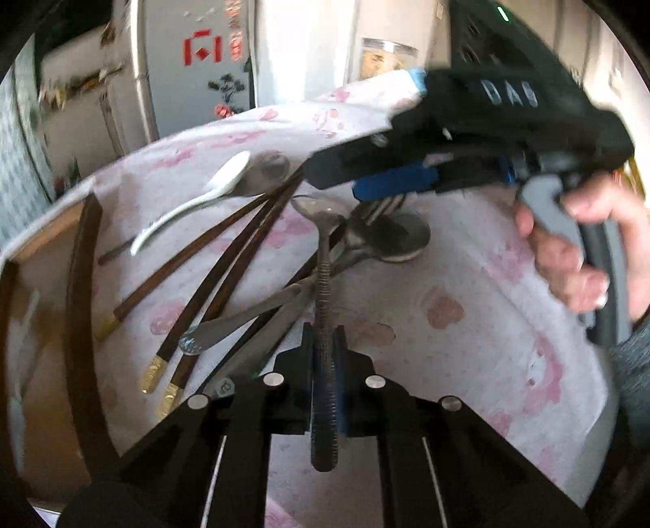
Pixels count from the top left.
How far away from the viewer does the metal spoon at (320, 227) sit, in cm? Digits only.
17.6

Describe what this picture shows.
A black gripper holds a metal spoon over a table with a pink-patterned white cloth, where chopsticks and other utensils are scattered, while a hand on the right grips another black handheld gripper device.

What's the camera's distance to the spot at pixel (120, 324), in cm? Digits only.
11.8

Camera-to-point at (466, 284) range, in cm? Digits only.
15.9

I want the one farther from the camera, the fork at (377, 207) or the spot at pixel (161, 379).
fork at (377, 207)

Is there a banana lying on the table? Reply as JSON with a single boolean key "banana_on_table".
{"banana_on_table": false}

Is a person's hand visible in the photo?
Yes, on the right.

